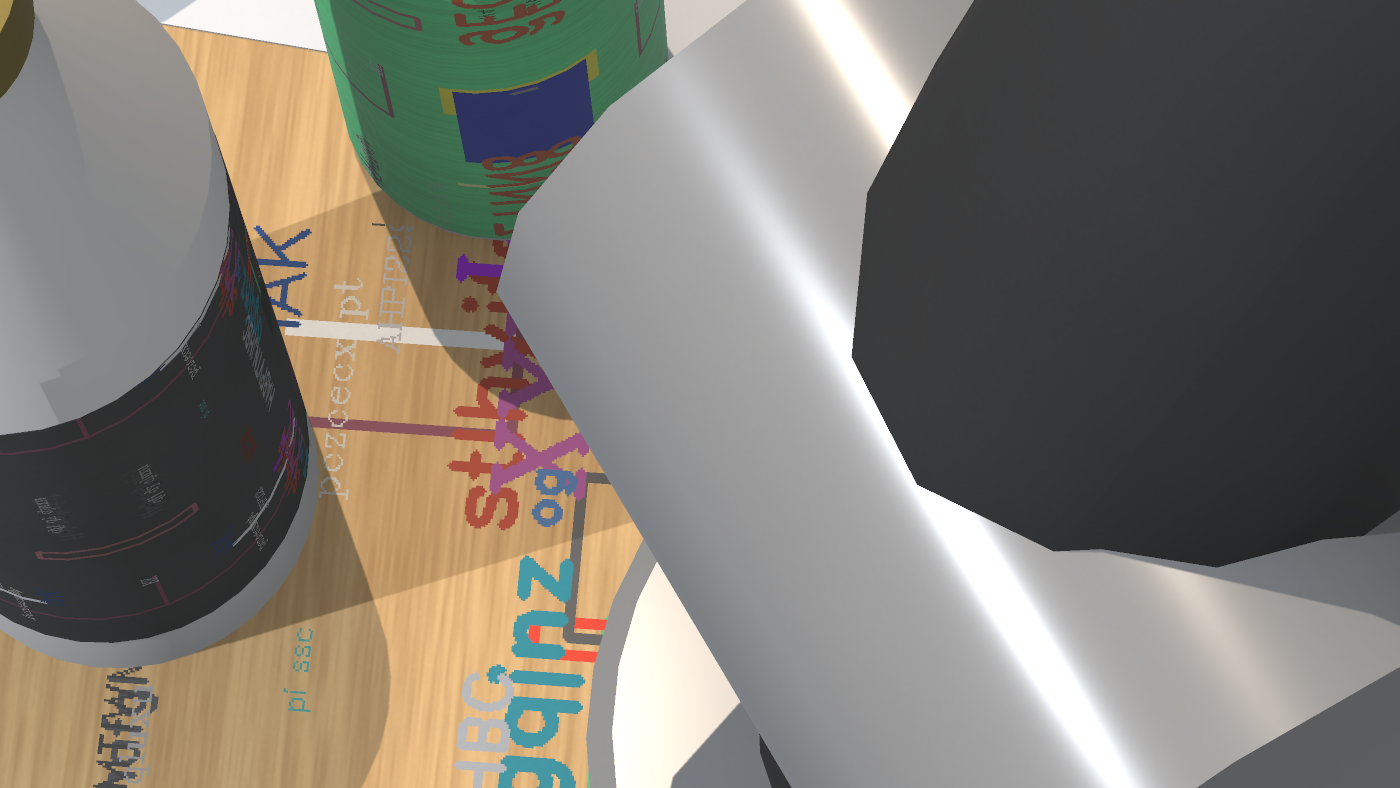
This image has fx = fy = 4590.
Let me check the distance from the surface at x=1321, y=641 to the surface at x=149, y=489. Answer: approx. 20.9 centimetres
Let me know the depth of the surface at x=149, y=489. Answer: approx. 64.3 centimetres
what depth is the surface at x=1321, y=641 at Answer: approx. 49.1 centimetres
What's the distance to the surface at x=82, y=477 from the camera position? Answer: approx. 62.8 centimetres
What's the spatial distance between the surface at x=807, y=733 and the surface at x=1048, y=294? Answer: approx. 7.6 centimetres
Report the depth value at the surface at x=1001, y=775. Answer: approx. 49.9 centimetres
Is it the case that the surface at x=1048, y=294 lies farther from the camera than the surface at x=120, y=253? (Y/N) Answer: N
